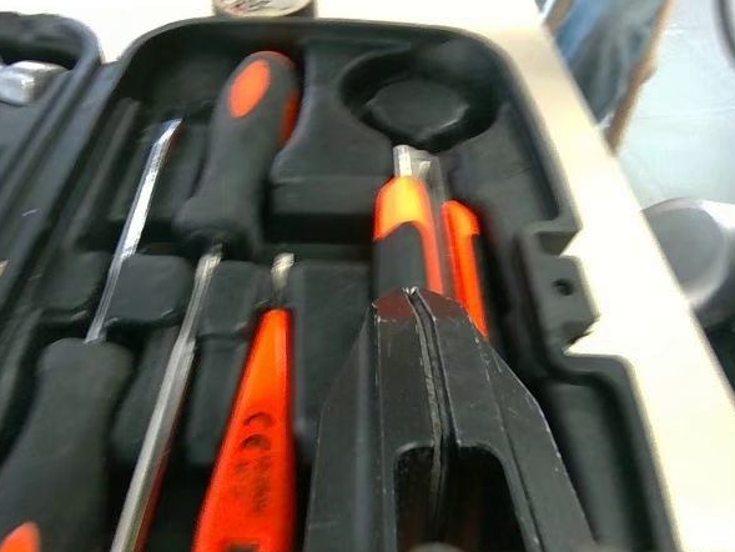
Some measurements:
<question>Give me the range from the camera to the slim orange tester screwdriver seen at (251, 458). (in centimeters)</question>
<answer>9.7 centimeters</answer>
<question>Who's farther from the camera here, the utility knife seen at (406, 226) or the surface at (670, 211)?</question>
<answer>the surface at (670, 211)</answer>
<question>Tell which is farther away: the surface at (253, 155) or the surface at (245, 262).</question>
<answer>the surface at (253, 155)</answer>
<question>Work out how far the surface at (448, 59) is from the camera's viewpoint. (in centimeters)</question>
<answer>18.5 centimeters</answer>
<question>From the camera, how far is the surface at (45, 147) in centimeters?</question>
<answer>14.1 centimeters</answer>
<question>Depth reading at the surface at (265, 94) in centimeters?</question>
<answer>16.3 centimeters</answer>
<question>What's the z-distance of the surface at (652, 537) from the camera in centimeters?</question>
<answer>8.7 centimeters</answer>
